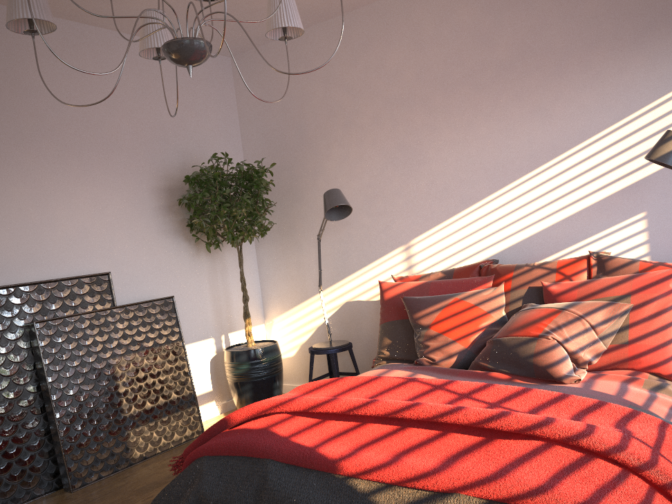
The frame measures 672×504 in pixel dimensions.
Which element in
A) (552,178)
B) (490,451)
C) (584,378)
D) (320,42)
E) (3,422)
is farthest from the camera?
(320,42)

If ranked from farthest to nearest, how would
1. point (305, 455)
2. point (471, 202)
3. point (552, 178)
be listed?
1. point (471, 202)
2. point (552, 178)
3. point (305, 455)

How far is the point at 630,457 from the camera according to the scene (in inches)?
69.9

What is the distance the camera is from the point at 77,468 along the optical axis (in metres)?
3.57

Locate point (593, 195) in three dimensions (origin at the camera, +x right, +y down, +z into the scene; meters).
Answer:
(1.54, -0.34, 3.67)

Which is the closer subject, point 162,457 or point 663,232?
point 663,232

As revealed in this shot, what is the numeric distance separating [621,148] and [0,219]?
365 cm

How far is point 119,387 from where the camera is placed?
12.8 feet

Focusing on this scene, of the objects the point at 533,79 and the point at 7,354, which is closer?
the point at 7,354

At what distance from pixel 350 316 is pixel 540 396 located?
2.61 metres

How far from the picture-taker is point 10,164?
3.71m

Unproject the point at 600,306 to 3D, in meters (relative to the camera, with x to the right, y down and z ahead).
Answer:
(1.28, 0.27, 2.95)

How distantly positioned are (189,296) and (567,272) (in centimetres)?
275

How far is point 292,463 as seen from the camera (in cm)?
228

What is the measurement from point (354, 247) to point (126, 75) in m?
2.06

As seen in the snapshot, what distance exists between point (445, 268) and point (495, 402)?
2022 millimetres

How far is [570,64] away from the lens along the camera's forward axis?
12.1 feet

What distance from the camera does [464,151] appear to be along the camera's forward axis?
4.13 meters

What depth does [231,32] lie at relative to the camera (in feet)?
15.4

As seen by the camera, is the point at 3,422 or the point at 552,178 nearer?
the point at 3,422

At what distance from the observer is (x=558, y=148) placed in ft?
12.4

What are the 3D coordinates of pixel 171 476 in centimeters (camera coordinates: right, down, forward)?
(-98, 133, 358)

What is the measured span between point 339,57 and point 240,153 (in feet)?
4.03
